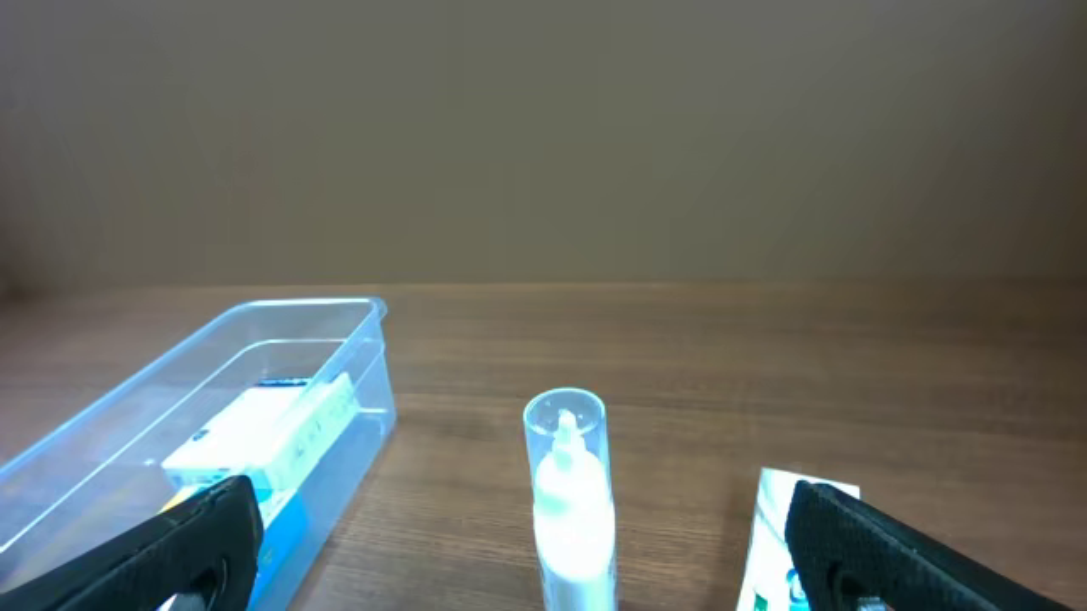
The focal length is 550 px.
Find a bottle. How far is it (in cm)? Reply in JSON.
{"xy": [564, 413], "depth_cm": 19.4}
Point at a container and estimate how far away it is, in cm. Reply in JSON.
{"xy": [299, 347], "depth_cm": 42.2}
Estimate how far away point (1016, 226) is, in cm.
50.3
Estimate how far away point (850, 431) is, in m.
0.36
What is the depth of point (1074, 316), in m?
0.46
